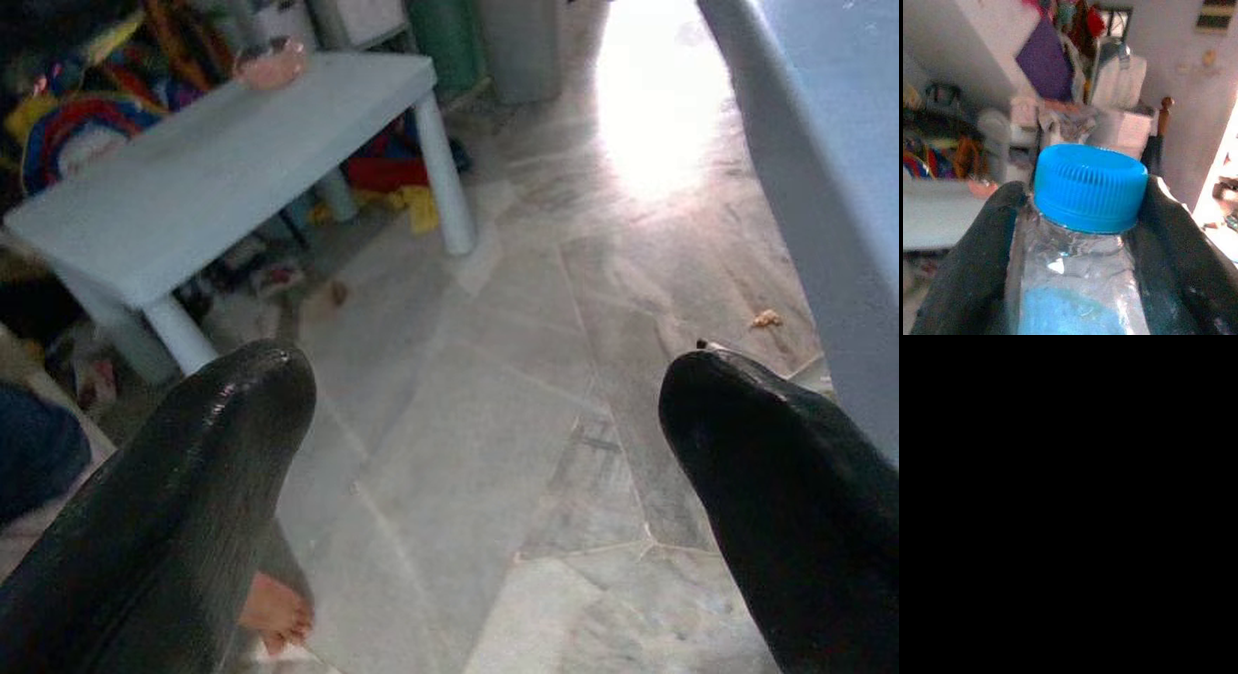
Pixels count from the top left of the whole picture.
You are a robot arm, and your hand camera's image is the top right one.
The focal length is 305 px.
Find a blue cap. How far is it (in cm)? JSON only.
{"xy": [1091, 188], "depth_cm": 7.2}
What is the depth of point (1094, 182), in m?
0.071
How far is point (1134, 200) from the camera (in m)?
0.077
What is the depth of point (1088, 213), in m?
0.075
